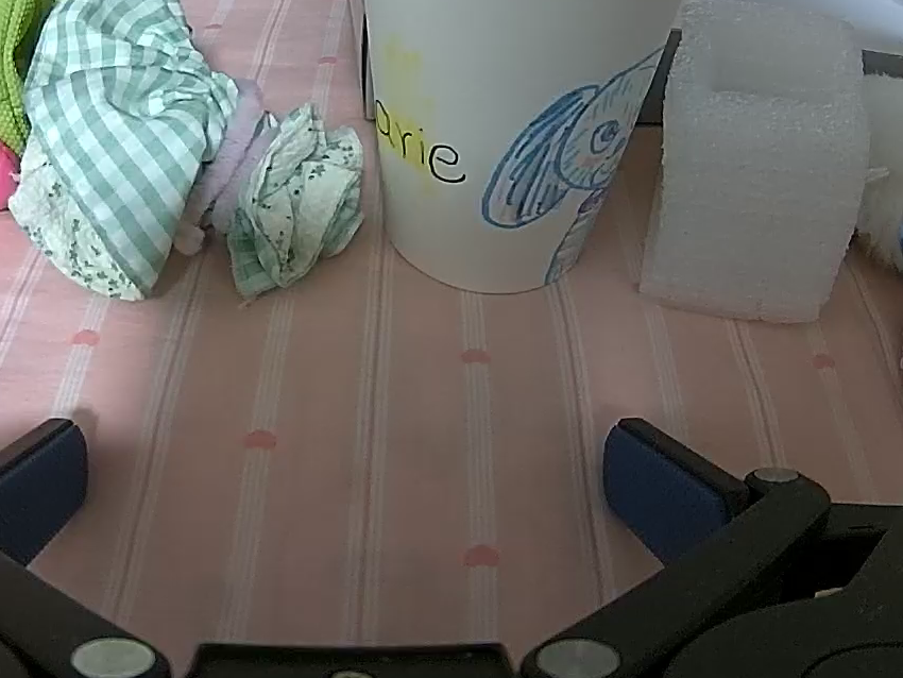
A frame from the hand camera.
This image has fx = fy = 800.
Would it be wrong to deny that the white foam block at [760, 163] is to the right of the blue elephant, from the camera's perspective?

yes

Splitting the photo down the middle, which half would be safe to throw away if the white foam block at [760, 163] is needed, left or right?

left

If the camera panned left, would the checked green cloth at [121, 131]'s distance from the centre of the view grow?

no

